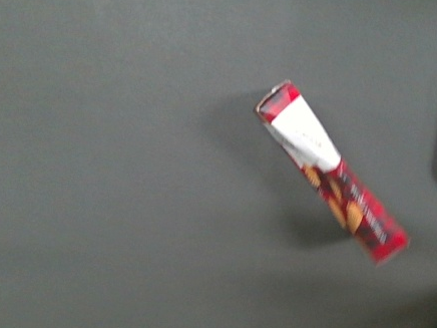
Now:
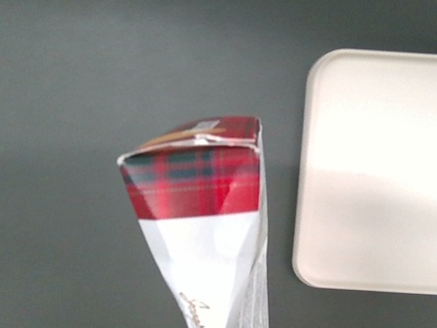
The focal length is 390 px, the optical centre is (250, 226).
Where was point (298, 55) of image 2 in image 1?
out of view
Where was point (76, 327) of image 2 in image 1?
[221, 240]
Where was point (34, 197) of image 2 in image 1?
[194, 103]
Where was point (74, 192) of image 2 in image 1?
[235, 97]
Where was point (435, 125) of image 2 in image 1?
out of view
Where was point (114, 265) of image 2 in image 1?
[267, 174]
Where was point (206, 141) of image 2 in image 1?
moved
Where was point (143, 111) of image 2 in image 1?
[314, 14]
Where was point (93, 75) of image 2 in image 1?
out of view
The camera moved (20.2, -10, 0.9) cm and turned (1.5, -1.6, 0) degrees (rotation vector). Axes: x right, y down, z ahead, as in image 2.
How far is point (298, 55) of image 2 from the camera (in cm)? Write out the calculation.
In image 1: out of view, so can't triangulate
Depth by eye: about 40.9 cm
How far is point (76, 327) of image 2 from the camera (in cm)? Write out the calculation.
In image 1: (221, 240)
Lens distortion: small
Corrected for the turn = (221, 240) rotated by (-1.5, 1.6, 0) degrees = (232, 250)
Shift in x = 232 - 76 = 156 px
Pixels from centre = 232 - 250 = -18 px
Depth = (focal length * move right - pixels from centre * move ahead) / shift = (390 * 20.2 - (-18) * 0.9) / 156 = (7878 - (-16.2)) / 156 = 7894.2 / 156 = 50.6 cm
